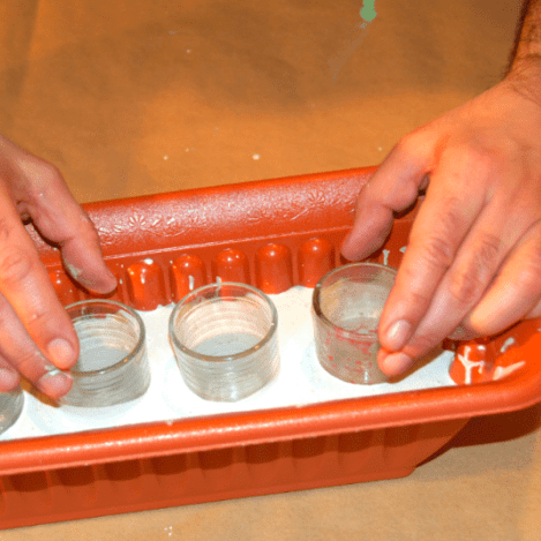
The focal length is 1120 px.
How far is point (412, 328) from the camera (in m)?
0.557
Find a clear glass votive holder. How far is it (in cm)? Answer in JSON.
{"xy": [351, 320], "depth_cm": 66.0}
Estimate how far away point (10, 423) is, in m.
0.640
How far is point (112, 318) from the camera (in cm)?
65.3
